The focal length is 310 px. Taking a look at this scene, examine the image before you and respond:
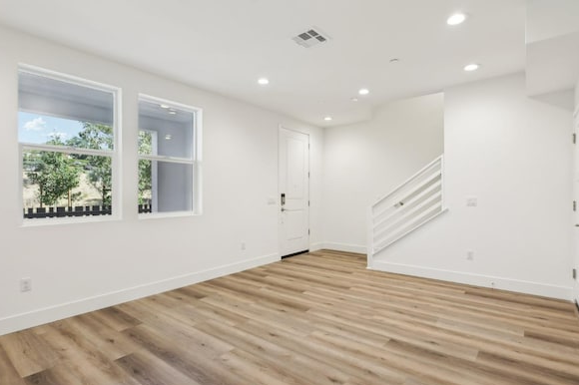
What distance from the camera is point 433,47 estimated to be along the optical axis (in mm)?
3223

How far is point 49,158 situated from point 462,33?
4272 mm

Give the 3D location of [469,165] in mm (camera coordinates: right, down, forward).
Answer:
(2508, -381, 4268)

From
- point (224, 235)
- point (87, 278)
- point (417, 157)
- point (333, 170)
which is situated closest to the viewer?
point (87, 278)

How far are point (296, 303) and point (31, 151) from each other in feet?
10.4

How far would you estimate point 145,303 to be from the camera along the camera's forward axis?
141 inches

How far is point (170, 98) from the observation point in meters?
4.17

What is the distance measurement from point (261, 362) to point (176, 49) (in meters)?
3.14

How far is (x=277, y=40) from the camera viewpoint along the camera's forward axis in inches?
123

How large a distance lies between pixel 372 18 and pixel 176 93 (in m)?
2.74

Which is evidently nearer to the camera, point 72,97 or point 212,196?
point 72,97

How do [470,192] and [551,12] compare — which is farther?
[470,192]

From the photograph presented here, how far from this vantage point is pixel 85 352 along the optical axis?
248 centimetres

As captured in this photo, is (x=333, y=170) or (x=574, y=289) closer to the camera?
(x=574, y=289)

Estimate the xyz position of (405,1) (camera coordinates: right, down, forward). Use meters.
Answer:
(0.93, -1.52, 2.46)

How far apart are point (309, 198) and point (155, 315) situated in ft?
13.8

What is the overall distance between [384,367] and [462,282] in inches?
106

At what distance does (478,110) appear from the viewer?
4211 mm

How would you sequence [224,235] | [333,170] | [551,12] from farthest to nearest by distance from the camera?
[333,170] > [224,235] > [551,12]

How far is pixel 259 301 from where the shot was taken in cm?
364

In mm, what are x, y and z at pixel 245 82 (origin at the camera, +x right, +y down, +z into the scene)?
(-608, -1518, 4287)

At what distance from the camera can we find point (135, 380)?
2.11m

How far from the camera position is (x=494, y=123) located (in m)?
4.10
